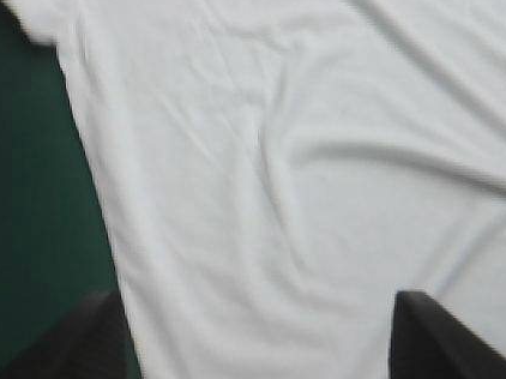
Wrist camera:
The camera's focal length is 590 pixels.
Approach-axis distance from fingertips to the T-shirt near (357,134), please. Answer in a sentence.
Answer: Moving straight along its axis, the tool tip reaches the level of the T-shirt near (357,134) after 0.343 metres.
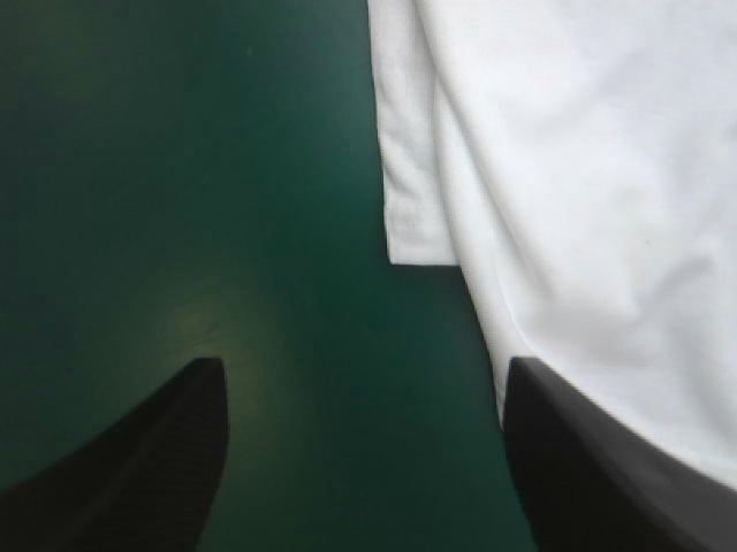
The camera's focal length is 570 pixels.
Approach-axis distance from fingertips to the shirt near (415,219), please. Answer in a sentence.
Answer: Moving straight along its axis, the tool tip reaches the level of the shirt near (415,219) after 0.128 metres.
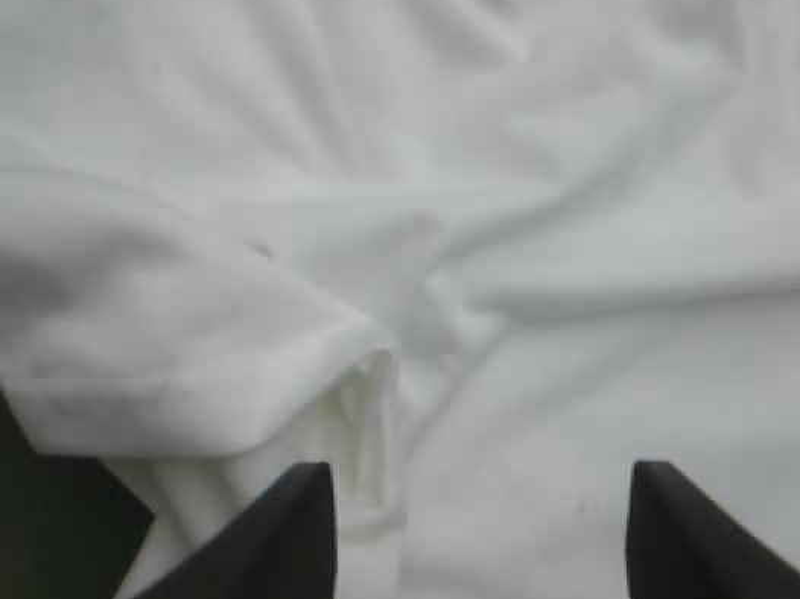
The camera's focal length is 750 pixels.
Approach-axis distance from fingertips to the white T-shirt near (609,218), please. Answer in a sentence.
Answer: Moving straight along its axis, the tool tip reaches the level of the white T-shirt near (609,218) after 0.134 metres.
